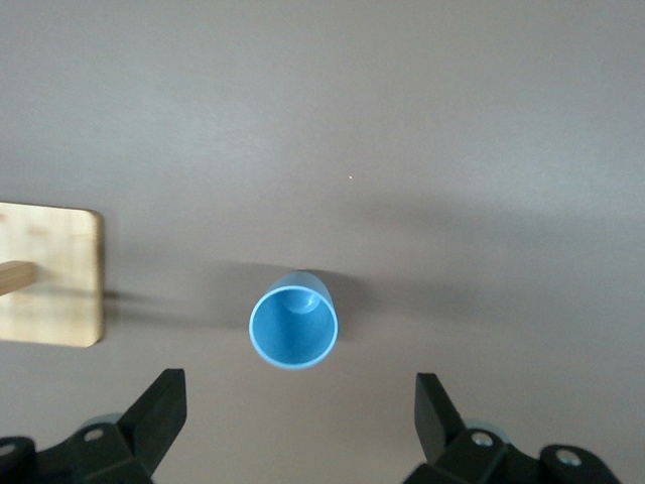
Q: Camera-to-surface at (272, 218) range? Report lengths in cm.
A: The surface at (272, 218) sits 43.3 cm from the camera.
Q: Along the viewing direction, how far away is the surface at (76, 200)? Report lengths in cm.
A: The depth of the surface at (76, 200) is 42.7 cm.
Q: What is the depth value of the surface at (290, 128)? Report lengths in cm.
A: Relative to the camera, the surface at (290, 128) sits at a depth of 41.5 cm.
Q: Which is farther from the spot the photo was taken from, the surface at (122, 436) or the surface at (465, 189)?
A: Between the surface at (122, 436) and the surface at (465, 189), the greater distance from the camera belongs to the surface at (465, 189).
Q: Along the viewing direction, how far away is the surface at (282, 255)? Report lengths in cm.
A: The distance from the camera to the surface at (282, 255) is 44.2 cm.
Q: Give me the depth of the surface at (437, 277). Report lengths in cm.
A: The distance from the camera to the surface at (437, 277) comes out to 44.8 cm.
